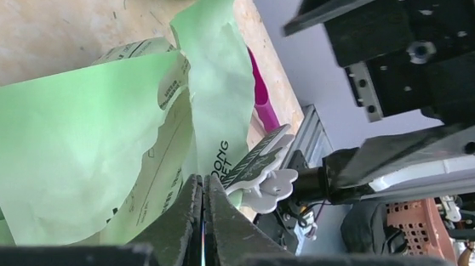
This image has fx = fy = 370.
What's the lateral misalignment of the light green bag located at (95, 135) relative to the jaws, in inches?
Left by 2.2 inches.
